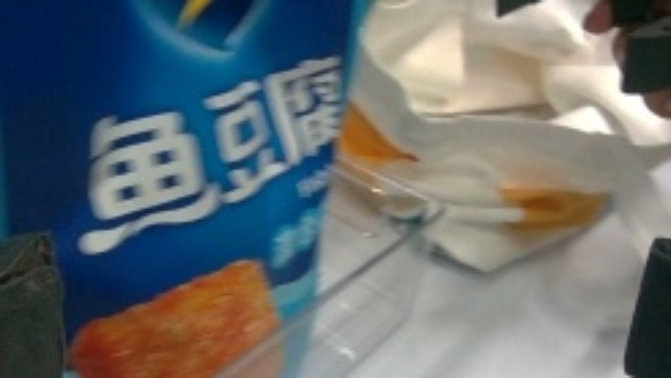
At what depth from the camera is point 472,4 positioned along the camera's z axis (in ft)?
1.76

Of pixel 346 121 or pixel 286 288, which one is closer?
pixel 286 288

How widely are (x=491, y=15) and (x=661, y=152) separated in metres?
0.20

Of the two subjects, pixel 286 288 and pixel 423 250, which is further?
pixel 423 250

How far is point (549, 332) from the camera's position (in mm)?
355

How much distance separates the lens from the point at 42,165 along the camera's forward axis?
145 mm

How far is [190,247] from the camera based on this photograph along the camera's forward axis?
0.616 ft

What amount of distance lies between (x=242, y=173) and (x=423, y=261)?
222 millimetres

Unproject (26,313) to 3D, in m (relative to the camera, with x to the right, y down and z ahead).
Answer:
(-0.039, 0.016, 0.071)

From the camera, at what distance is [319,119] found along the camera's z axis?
0.770 feet

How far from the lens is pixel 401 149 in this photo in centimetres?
38.5

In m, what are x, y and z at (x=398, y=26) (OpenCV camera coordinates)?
(0.049, -0.129, 0.490)

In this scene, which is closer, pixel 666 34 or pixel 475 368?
pixel 666 34

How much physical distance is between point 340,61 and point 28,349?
0.18 meters

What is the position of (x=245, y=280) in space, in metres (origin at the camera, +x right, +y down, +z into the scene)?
(-0.032, 0.033, 0.208)

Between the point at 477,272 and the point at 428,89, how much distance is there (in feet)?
0.70

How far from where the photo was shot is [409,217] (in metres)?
0.41

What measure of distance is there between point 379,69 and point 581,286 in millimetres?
195

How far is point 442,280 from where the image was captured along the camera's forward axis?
15.11 inches

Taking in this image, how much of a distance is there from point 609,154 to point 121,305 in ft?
0.98

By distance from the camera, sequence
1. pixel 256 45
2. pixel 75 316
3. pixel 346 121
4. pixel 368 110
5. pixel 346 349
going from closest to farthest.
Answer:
pixel 75 316 < pixel 256 45 < pixel 346 349 < pixel 368 110 < pixel 346 121

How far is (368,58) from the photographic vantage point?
358mm

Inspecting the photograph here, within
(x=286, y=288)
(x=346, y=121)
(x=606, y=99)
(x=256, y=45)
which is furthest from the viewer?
(x=606, y=99)
